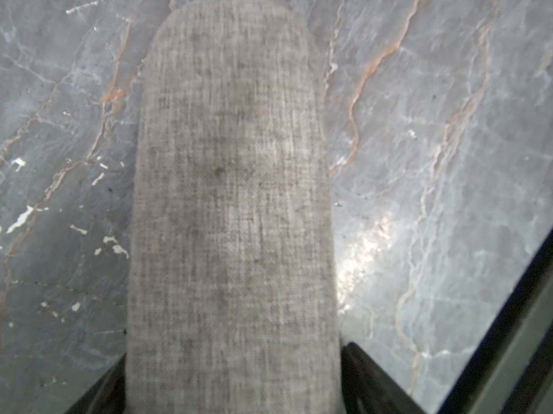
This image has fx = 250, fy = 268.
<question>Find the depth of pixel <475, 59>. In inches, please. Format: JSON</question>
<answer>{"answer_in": 4.9}</answer>
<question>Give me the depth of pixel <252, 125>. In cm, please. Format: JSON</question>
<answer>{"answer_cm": 8.1}</answer>
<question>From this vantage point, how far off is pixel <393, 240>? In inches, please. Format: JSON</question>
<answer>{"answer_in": 4.3}</answer>
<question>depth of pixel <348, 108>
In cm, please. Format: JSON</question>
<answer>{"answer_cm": 11.5}</answer>
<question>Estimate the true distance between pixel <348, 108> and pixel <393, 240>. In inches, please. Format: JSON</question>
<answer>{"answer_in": 2.2}</answer>
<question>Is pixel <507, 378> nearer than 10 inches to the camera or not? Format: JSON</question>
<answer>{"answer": true}</answer>
